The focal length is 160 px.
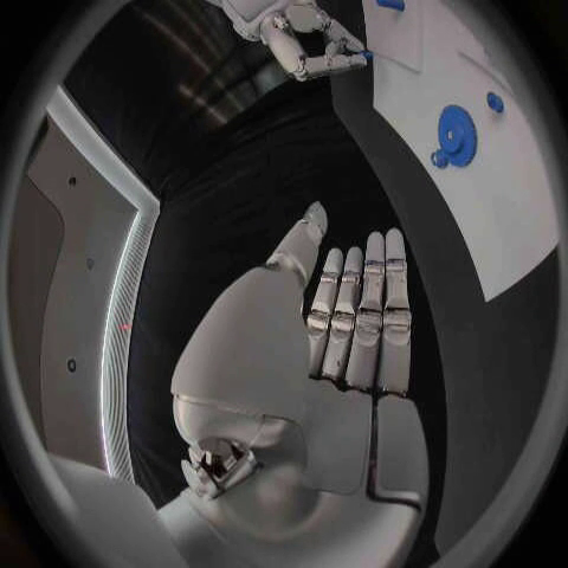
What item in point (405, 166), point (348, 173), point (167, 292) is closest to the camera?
point (405, 166)

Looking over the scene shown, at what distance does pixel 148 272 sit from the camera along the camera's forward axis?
3.914 feet

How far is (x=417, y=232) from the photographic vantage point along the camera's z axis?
256 millimetres

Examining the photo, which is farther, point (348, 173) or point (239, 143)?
point (239, 143)

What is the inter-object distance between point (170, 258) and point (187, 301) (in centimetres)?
43.6

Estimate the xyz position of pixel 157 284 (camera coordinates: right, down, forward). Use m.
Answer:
(-1.045, 0.000, 1.068)

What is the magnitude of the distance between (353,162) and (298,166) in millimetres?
314

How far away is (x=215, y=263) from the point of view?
2.872ft

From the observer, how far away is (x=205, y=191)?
114.9cm

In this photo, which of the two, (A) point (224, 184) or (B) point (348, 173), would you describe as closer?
(B) point (348, 173)

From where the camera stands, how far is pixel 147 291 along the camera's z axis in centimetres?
111.8

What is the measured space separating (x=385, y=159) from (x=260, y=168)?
87.1 cm

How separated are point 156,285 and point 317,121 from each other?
161.0 cm

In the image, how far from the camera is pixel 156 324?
95.2cm

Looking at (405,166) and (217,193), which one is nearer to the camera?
(405,166)

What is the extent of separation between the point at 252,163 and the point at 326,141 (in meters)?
0.517

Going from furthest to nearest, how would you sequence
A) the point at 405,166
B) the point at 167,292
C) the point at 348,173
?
the point at 167,292 → the point at 348,173 → the point at 405,166

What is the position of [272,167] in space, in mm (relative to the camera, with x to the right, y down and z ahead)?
(-90, -599, 930)

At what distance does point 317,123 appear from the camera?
92.5 cm

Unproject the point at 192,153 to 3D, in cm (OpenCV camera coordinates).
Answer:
(-86.8, -96.5, 115.0)

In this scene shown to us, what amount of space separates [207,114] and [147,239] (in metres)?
1.193

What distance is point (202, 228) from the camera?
3.318 ft

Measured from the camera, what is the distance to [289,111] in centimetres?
94.1
